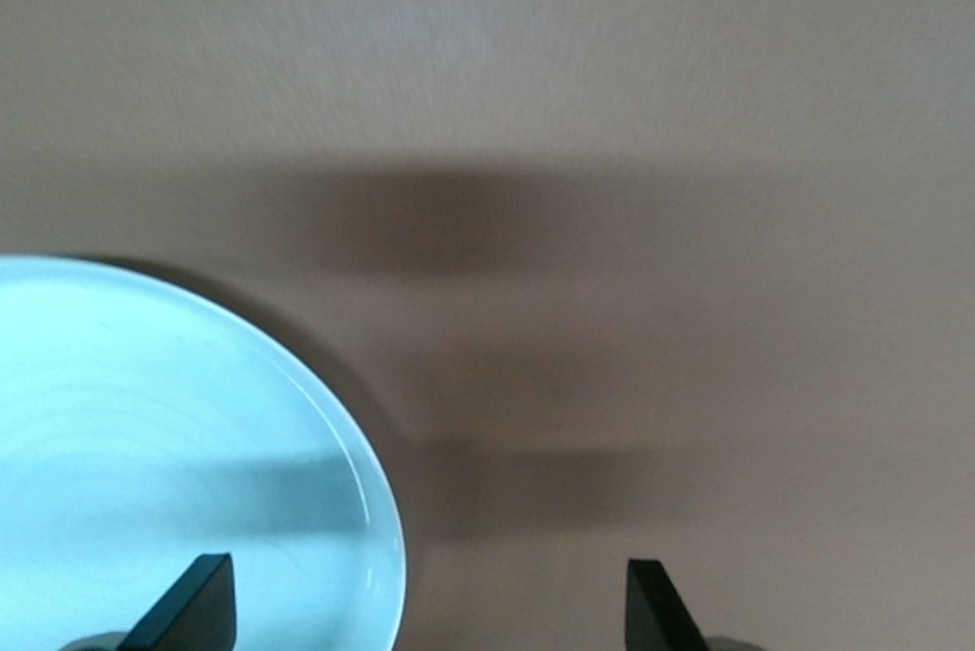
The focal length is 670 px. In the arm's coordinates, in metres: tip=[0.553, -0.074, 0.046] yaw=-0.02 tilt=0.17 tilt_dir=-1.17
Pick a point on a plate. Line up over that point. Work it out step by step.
Plate: pixel (121, 432)
Going straight down, the gripper lands at: (433, 470)
Offset right in the picture ≈ -0.094 m
Offset up in the picture ≈ 0.018 m
Picture right, in the arm's axes = (cos(yaw), sin(yaw)) = (cos(-0.02), sin(-0.02)) = (1.000, -0.020)
Picture up, in the arm's axes = (-sin(yaw), cos(yaw)) = (0.020, 1.000)
Move = offset right × picture right + offset up × picture up = -0.094 × (1.000, -0.020) + 0.018 × (0.020, 1.000) = (-0.094, 0.020) m
New position = tip + move = (0.553, -0.074) + (-0.094, 0.020) = (0.459, -0.054) m
Distance to move = √((-0.094)² + 0.020²) = 0.096 m
Lined up before the move (within 0.02 m)? 0.096 ≥ 0.02, so no
